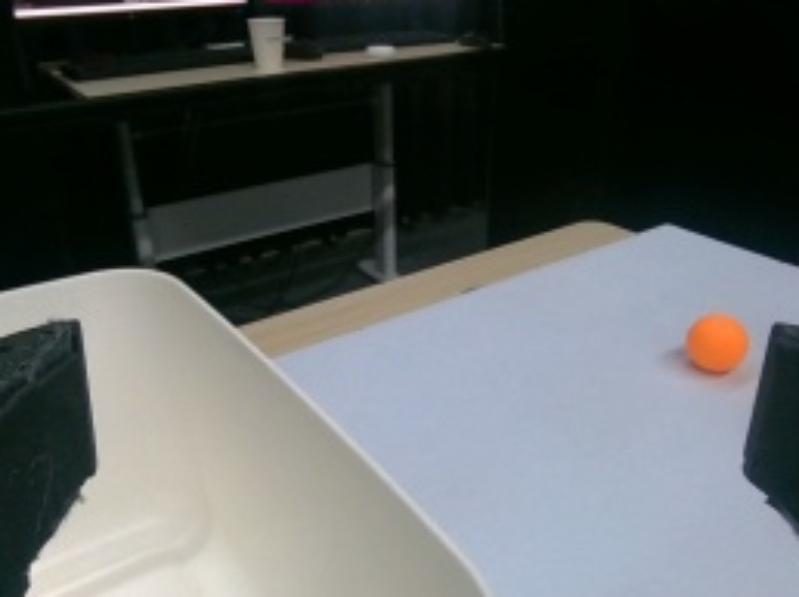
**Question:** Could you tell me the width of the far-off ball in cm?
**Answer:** 3.9 cm.

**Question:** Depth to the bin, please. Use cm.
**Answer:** 21.1 cm.

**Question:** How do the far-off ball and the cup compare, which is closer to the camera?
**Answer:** The far-off ball.

